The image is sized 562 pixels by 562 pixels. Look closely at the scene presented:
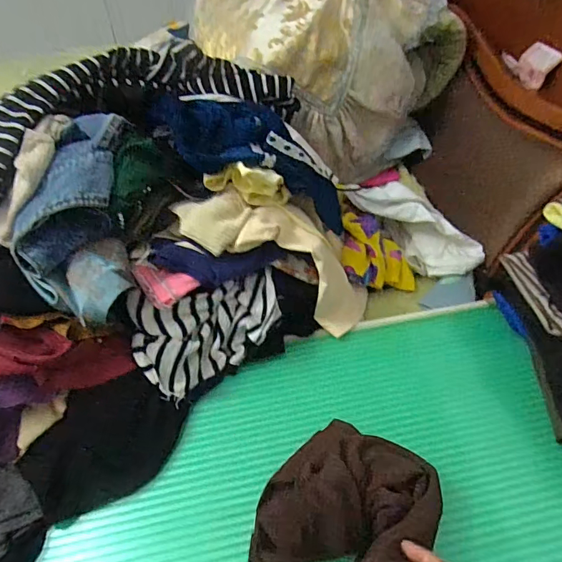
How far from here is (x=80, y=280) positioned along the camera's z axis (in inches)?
21.88

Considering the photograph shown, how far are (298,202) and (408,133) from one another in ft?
1.418

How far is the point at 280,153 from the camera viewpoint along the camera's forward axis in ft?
2.098

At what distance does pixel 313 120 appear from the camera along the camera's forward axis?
0.899 metres

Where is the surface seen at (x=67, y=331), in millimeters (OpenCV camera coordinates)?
(-270, 64, 557)

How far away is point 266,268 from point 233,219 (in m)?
0.090

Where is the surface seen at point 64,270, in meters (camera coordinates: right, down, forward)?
(-0.281, -0.014, 0.572)

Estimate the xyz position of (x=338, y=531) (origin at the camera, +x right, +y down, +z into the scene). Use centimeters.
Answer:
(6.0, 26.1, 46.0)

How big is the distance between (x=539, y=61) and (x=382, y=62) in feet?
1.022

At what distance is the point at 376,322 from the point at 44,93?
59.0 cm

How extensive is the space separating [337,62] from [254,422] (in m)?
0.670

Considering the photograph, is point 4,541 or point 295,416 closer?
point 4,541

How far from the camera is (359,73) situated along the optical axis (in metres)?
0.854

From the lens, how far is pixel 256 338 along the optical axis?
636mm

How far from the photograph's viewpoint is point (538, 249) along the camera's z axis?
66.1 cm

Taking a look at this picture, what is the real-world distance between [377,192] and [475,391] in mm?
387

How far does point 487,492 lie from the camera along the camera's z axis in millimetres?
556

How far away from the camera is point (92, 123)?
0.602 metres

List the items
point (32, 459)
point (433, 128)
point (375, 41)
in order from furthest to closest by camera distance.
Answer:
point (433, 128) → point (375, 41) → point (32, 459)

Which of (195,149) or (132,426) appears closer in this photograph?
(132,426)

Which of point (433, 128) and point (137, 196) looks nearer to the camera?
point (137, 196)

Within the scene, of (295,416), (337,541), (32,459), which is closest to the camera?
(337,541)

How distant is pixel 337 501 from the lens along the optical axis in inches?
18.53
